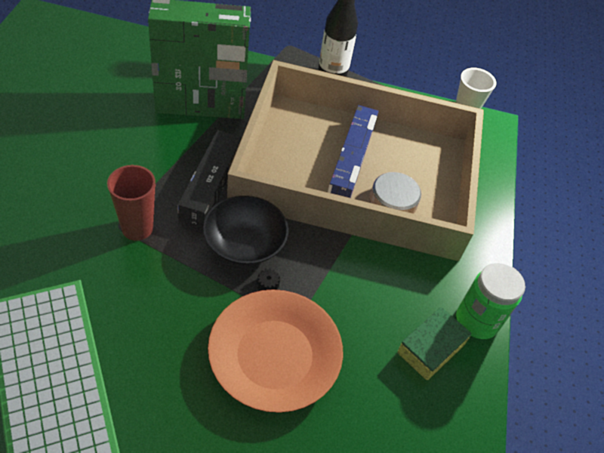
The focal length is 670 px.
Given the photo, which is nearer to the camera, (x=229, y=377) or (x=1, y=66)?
(x=229, y=377)

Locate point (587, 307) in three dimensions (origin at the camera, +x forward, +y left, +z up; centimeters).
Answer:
(189.5, -80.4, -22.8)

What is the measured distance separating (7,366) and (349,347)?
0.474 metres

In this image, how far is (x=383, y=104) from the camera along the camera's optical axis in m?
1.269

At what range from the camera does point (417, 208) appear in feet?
3.846

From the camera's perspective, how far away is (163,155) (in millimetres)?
1185

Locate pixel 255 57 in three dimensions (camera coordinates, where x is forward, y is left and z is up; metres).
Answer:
(1.376, 0.095, 0.345)

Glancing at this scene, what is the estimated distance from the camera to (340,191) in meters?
1.131

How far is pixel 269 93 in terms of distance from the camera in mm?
1236

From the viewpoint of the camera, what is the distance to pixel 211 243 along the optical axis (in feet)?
3.448

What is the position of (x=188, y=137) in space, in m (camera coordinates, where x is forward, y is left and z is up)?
(1.218, 0.206, 0.161)

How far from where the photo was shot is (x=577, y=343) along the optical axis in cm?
181.8

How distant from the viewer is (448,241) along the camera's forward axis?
1083mm

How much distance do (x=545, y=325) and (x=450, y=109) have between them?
865 mm

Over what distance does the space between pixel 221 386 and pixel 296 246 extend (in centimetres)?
26.8

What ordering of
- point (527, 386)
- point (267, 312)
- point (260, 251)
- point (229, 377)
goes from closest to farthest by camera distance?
point (229, 377)
point (267, 312)
point (260, 251)
point (527, 386)

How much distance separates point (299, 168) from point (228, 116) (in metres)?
0.177

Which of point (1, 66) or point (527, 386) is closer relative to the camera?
point (1, 66)

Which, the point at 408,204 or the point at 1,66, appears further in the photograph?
the point at 1,66

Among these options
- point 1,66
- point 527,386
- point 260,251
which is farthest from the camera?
point 527,386

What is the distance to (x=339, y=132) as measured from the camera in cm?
126.6

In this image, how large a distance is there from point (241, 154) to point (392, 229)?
276mm

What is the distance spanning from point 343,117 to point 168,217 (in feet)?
1.322
